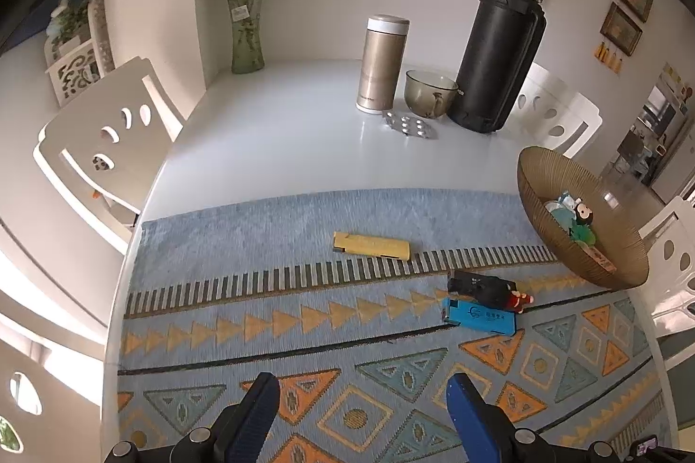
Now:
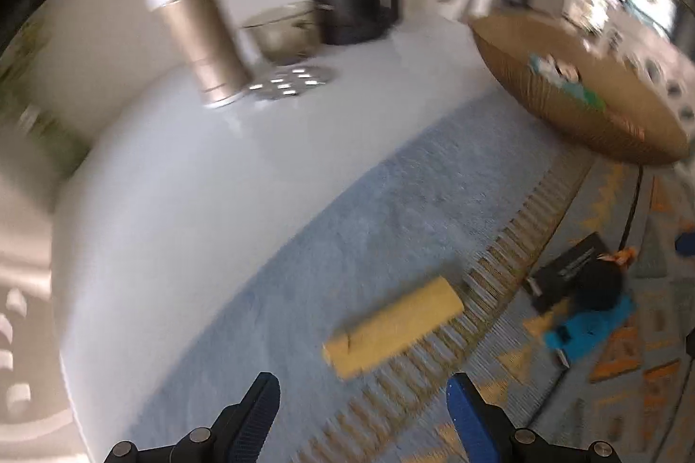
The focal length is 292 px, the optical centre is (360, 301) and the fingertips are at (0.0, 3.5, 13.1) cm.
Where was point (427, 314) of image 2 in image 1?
[388, 250]
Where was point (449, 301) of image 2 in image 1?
[403, 252]
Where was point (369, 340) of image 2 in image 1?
[356, 240]
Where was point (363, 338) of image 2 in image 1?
[354, 238]
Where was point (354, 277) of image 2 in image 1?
[368, 221]
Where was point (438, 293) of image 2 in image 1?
[400, 244]
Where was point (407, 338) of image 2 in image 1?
[373, 253]
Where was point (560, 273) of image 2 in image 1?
[472, 278]
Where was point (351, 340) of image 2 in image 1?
[348, 236]
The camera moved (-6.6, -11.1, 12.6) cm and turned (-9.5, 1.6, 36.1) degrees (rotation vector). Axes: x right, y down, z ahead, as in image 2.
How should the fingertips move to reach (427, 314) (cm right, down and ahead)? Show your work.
In image 1: (388, 250)
Lens distortion: small
Without the rotation = (388, 250) rotated by (9.5, -1.6, -36.1) degrees = (329, 197)
Parallax in y = 197 - 314 = -117 px
Pixels from centre = 197 - 301 = -104 px
Depth = (focal length * move down - pixels from centre * move ahead) / parallax = (292 * (-11.1) - (-104) * 12.6) / (-117) = (-3241.2 - (-1310.4)) / (-117) = -1930.8 / (-117) = 16.5 cm
Right of the camera = (x - centre x) * depth / focal length = (427 - 360) * 16.5 / 292 = 3.8 cm
Down from the camera = (y - centre y) * depth / focal length = (314 - 301) * 16.5 / 292 = 0.7 cm
From the fingertips = (right, down, depth) - fingertips = (3.8, 0.7, 16.5) - (0.0, 3.5, 13.1) = (3.8, -2.8, 3.4) cm
Would the fingertips close on that exact spot? no
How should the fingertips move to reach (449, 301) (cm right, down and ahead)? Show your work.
In image 1: (403, 252)
Lens distortion: small
Without the rotation = (403, 252) rotated by (9.5, -1.6, -36.1) degrees = (343, 189)
Parallax in y = 189 - 301 = -112 px
Pixels from centre = 189 - 301 = -112 px
Depth = (focal length * move down - pixels from centre * move ahead) / parallax = (292 * (-11.1) - (-112) * 12.6) / (-112) = (-3241.2 - (-1411.2)) / (-112) = -1830 / (-112) = 16.3 cm
Right of the camera ~ 5.2 cm
Down from the camera ~ 0.0 cm
From the fingertips = (right, down, depth) - fingertips = (5.2, 0.0, 16.3) - (0.0, 3.5, 13.1) = (5.2, -3.5, 3.2) cm
Would the fingertips close on that exact spot? no
